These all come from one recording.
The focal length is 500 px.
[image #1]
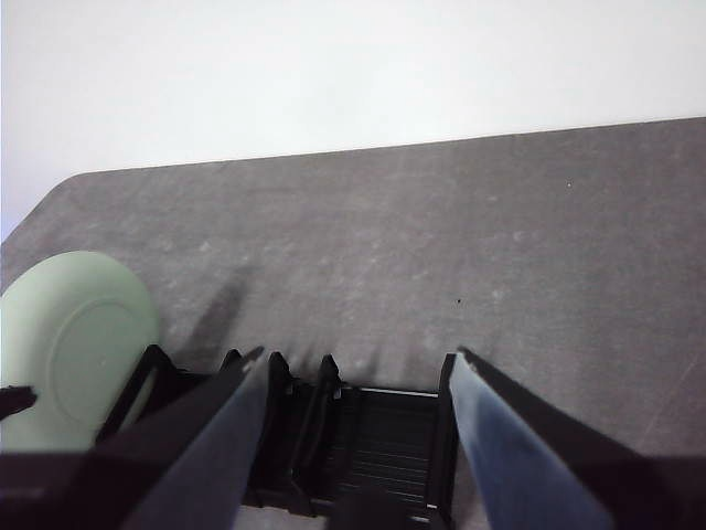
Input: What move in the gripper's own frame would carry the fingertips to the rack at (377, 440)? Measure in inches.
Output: That's 0.5 in right, 9.2 in down and 9.3 in forward.
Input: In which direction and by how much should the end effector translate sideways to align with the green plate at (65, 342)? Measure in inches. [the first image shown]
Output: 9.0 in left, approximately.
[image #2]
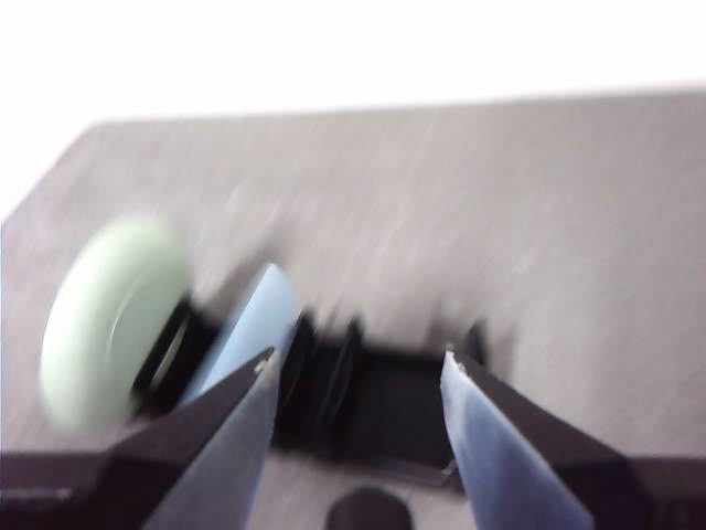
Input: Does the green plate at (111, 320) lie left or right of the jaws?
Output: Going by the photo, left.
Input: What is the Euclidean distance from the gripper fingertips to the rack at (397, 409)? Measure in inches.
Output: It's 13.3 in.
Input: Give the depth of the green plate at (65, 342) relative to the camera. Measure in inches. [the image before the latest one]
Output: Looks like 15.2 in.
